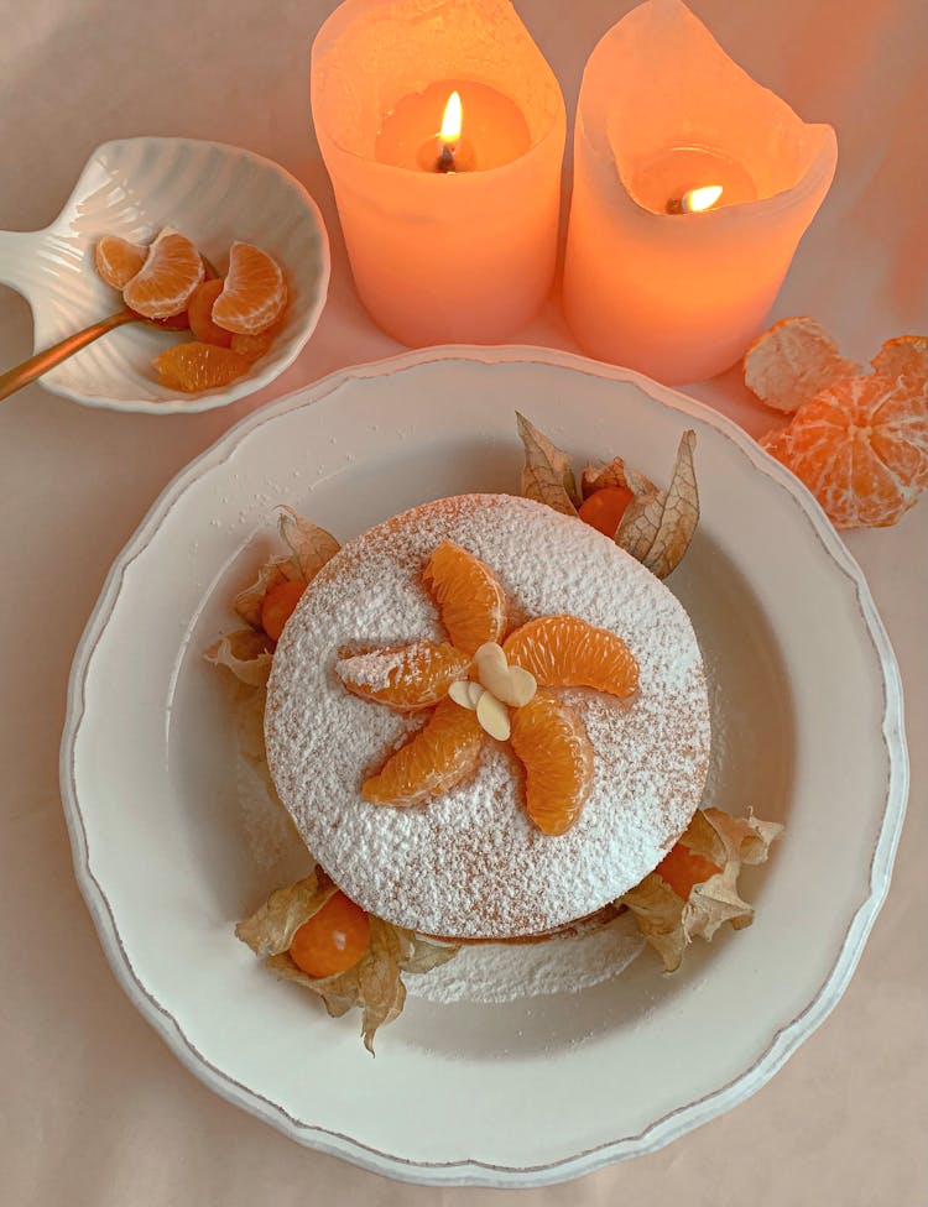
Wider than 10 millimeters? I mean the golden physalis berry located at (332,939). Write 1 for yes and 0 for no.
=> 1
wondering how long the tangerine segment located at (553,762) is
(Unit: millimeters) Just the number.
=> 37
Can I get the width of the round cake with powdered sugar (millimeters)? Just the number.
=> 123
